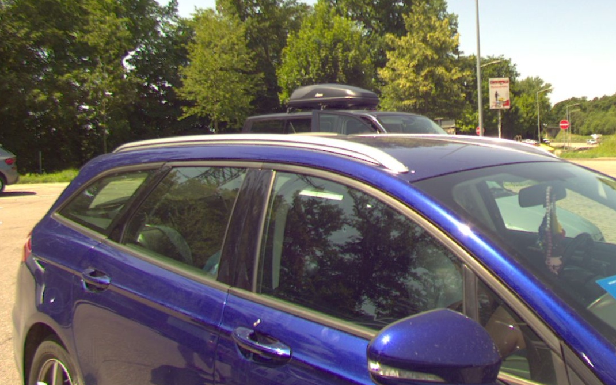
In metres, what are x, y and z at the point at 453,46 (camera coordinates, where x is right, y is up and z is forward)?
(6.08, 5.93, 23.03)

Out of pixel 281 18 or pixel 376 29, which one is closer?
pixel 281 18

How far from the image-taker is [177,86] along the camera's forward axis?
3871cm

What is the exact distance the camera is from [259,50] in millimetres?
45802

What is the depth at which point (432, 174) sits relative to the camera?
247cm

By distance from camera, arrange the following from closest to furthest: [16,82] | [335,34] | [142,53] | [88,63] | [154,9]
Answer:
[16,82] < [88,63] < [335,34] < [142,53] < [154,9]

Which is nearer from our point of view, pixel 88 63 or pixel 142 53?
pixel 88 63

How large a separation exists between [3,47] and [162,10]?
18.8 meters

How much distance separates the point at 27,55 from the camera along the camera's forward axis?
26.9 m

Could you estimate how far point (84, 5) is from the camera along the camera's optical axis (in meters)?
31.3

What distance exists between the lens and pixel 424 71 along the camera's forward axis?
76.0 ft

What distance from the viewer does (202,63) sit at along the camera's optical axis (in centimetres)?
3175

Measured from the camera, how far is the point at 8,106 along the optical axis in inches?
1115

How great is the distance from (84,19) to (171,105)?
14497mm

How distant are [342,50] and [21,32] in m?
16.8

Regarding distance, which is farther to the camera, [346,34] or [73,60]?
[346,34]

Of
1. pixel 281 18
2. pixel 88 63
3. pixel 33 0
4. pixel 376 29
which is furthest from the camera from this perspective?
pixel 376 29

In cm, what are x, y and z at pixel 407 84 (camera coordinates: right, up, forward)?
(407, 427, 2280)

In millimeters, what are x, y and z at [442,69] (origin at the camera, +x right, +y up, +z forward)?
(5402, 4787, 22241)

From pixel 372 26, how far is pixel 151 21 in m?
41.0

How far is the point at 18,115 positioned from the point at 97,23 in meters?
5.46

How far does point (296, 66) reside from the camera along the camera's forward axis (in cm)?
3421

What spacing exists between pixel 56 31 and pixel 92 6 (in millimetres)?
3973
